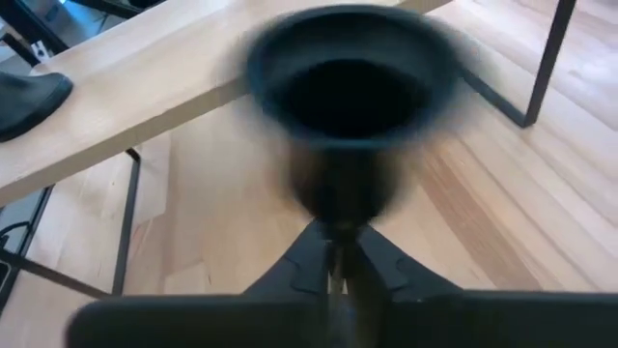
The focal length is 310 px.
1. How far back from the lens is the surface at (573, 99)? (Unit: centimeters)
26.0
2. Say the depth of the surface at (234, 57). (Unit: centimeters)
18.4
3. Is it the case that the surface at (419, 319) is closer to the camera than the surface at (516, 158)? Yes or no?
yes
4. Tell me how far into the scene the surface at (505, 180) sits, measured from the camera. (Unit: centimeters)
23.8
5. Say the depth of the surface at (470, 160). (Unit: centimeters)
25.7
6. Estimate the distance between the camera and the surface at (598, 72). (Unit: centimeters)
26.7
